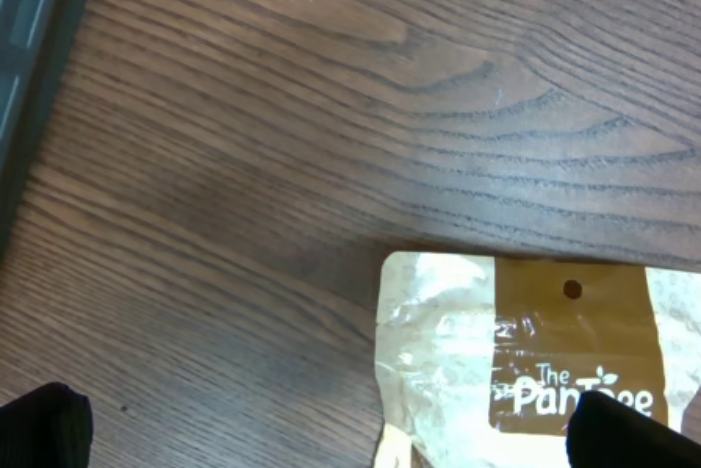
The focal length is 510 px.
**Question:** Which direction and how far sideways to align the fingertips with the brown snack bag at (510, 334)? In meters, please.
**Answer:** right by 0.071 m

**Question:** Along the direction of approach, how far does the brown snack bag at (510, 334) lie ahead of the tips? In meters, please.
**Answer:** 0.082 m

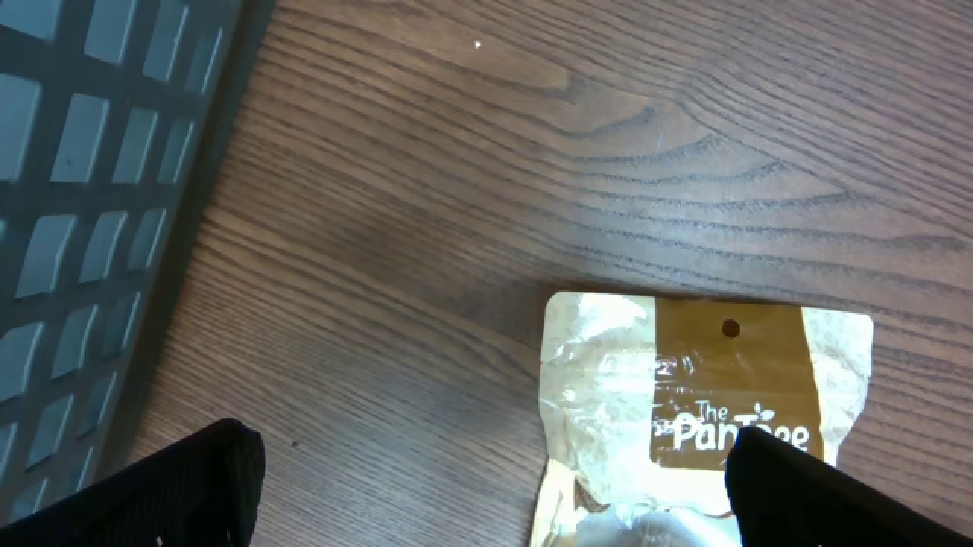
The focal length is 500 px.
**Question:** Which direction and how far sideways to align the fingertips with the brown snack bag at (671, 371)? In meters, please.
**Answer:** right by 0.071 m

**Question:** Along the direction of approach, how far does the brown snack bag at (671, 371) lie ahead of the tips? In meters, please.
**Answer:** 0.082 m

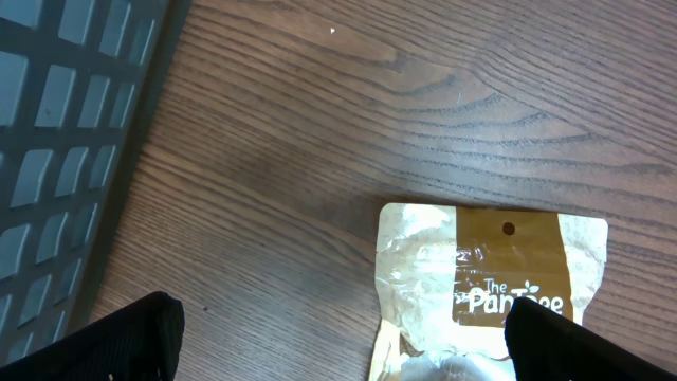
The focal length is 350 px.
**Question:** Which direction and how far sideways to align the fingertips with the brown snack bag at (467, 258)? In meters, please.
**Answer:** right by 0.071 m

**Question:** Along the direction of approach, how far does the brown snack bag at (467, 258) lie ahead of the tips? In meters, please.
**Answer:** 0.082 m

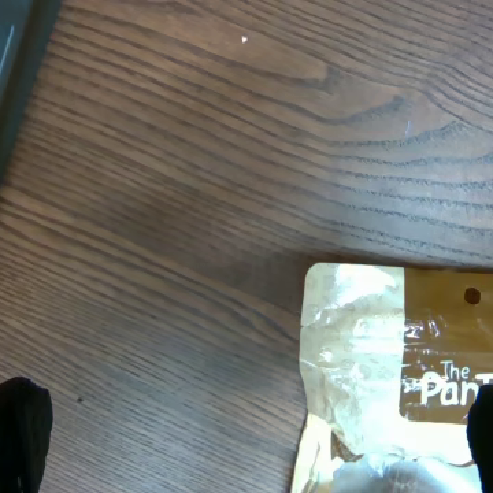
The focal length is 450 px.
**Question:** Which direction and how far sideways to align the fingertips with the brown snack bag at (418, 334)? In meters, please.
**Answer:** right by 0.071 m

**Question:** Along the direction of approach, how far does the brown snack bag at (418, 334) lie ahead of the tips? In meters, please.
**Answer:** 0.082 m

